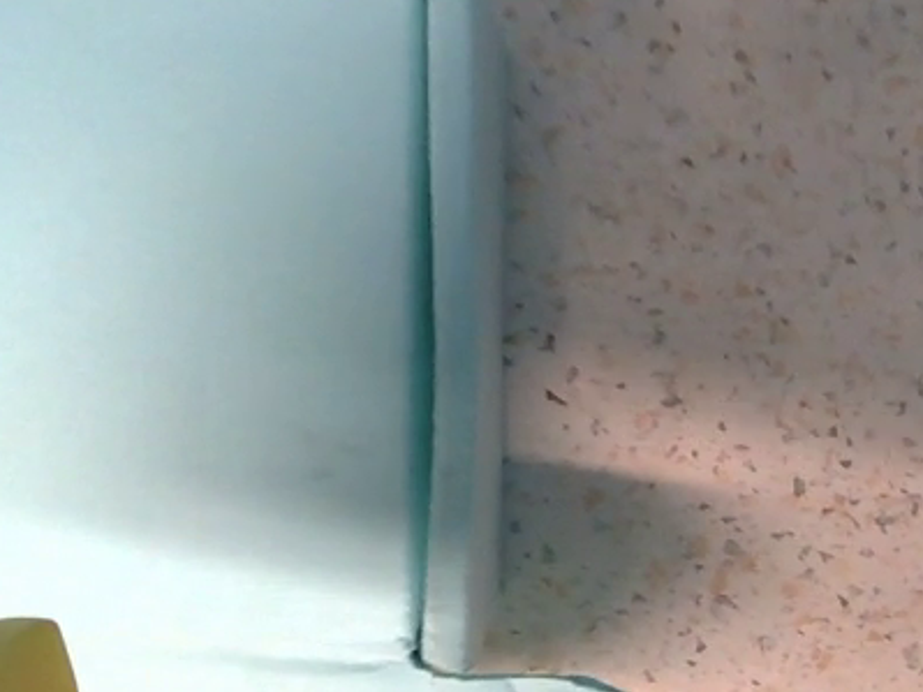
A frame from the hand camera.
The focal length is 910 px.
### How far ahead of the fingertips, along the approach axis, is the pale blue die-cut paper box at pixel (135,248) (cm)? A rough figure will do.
6 cm

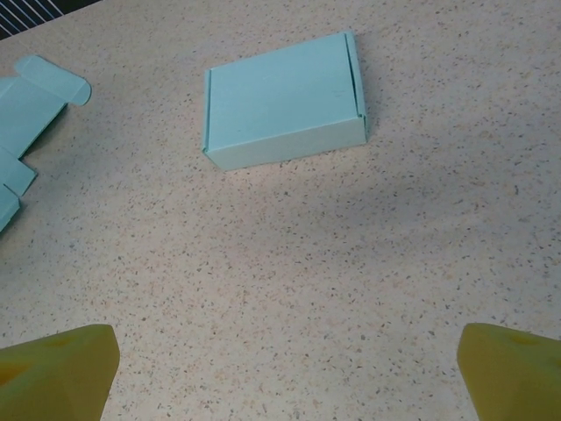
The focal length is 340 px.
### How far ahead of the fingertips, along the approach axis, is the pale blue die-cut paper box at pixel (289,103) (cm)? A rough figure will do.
26 cm

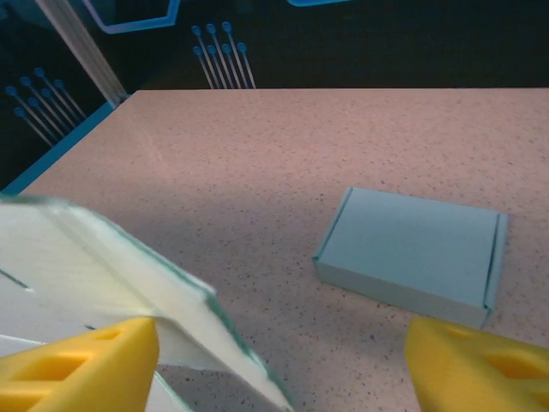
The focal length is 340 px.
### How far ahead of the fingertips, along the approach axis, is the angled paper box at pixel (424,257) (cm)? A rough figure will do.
18 cm

